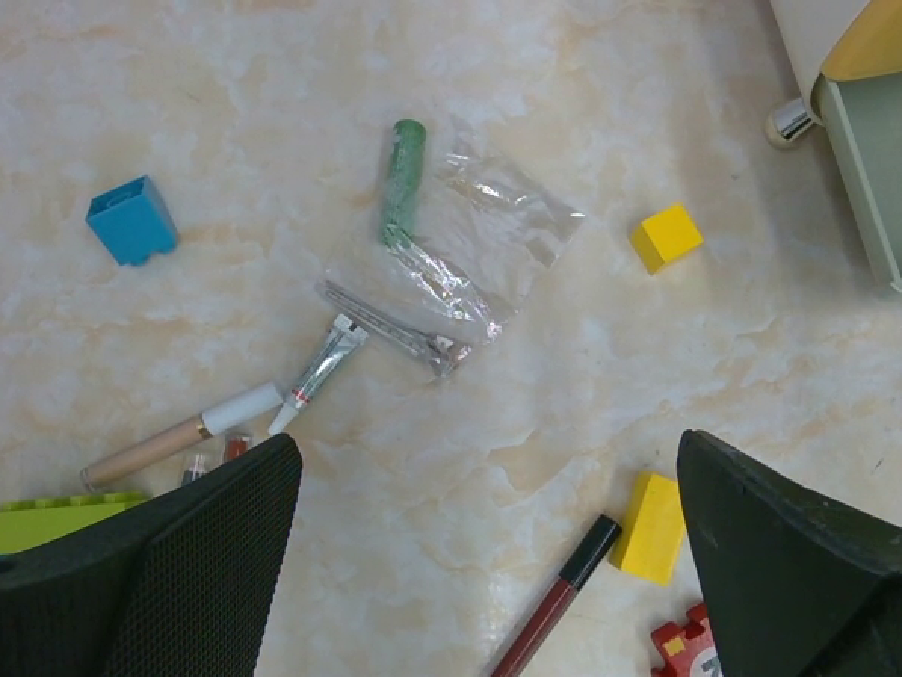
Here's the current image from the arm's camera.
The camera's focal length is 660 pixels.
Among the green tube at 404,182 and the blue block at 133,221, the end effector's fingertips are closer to the green tube.
